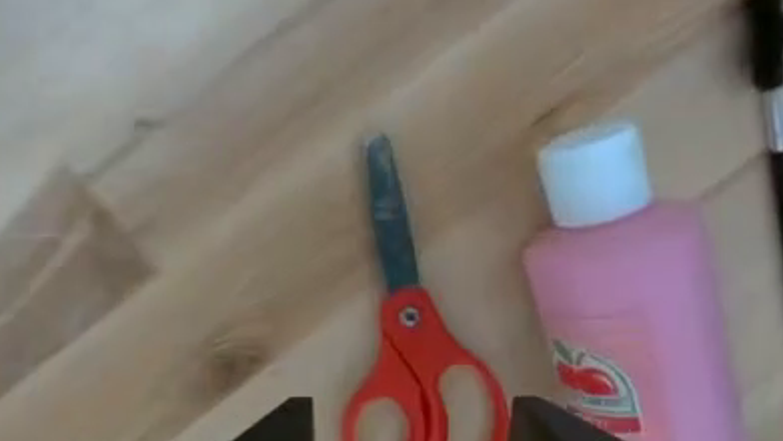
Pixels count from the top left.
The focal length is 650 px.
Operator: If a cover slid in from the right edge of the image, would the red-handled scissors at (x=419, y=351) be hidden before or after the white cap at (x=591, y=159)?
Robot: After
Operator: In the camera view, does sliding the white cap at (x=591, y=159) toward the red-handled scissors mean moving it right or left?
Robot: Left
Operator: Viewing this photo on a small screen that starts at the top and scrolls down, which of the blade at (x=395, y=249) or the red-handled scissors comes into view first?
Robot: The blade
